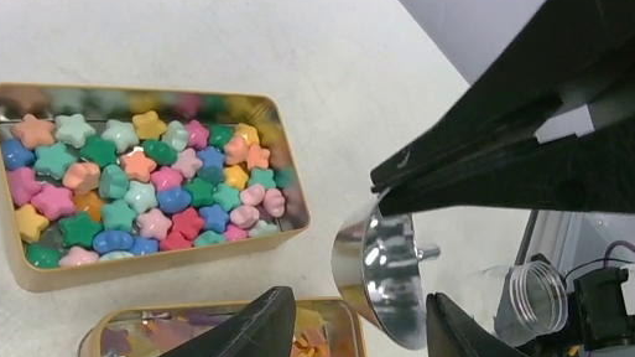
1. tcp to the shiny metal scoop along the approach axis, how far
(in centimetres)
2.0
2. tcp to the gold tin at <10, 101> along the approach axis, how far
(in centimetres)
16.6
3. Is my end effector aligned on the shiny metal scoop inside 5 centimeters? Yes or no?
Yes
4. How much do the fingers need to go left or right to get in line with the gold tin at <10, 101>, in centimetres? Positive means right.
-21.7
